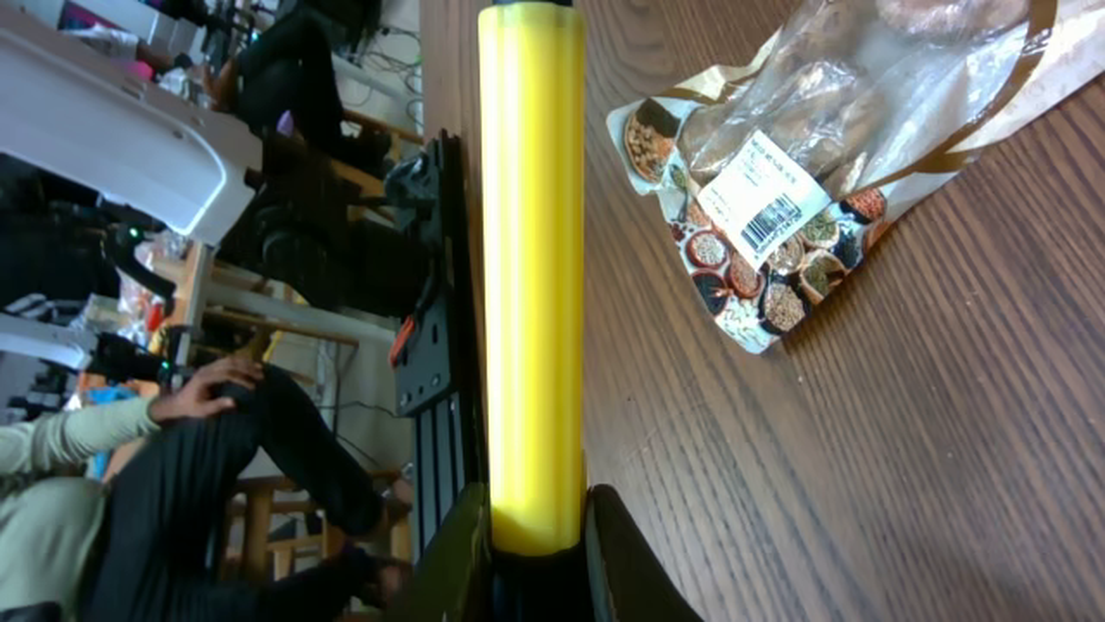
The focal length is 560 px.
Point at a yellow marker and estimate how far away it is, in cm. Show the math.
Position in the image: (530, 31)
Opposite edges: (486, 279), (582, 279)
Apparent size = 582 - 486 = 96 px
Physical size ~ 1.3 cm
Depth = focal length * physical size / apparent size = 560 * 1.3 / 96 = 7.6 cm
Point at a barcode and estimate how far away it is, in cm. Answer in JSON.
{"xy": [781, 215], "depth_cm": 22.4}
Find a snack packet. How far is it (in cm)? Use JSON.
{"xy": [788, 149], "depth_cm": 22.8}
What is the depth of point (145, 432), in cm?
120.9
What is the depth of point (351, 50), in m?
2.728
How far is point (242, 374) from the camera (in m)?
1.173
